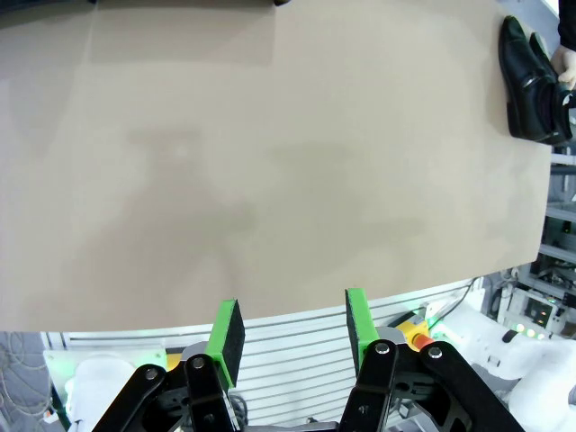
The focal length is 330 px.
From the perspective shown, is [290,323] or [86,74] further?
[290,323]

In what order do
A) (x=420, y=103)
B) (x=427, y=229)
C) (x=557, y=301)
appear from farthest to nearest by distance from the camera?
(x=557, y=301) > (x=427, y=229) > (x=420, y=103)

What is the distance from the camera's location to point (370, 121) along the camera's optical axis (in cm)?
42.8

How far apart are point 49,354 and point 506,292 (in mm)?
2719

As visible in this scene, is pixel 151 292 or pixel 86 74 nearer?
pixel 86 74

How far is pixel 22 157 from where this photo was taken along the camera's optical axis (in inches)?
11.05

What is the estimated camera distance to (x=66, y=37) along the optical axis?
0.269 m

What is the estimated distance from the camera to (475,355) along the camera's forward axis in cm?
61.9

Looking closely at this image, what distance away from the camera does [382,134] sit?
0.439 m

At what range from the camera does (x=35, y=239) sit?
30.3 cm

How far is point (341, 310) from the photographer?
2.106 feet

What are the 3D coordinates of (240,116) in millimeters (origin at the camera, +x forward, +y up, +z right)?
(366, 122, -57)

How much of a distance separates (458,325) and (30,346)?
1.784m

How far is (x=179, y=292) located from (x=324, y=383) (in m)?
0.454

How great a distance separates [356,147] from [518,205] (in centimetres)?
46.2

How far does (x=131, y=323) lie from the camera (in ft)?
1.198

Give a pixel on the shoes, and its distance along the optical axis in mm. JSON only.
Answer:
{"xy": [531, 81], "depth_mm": 465}

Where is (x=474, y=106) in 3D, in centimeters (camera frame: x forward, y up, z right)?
(49.9, 20.7, 33.4)
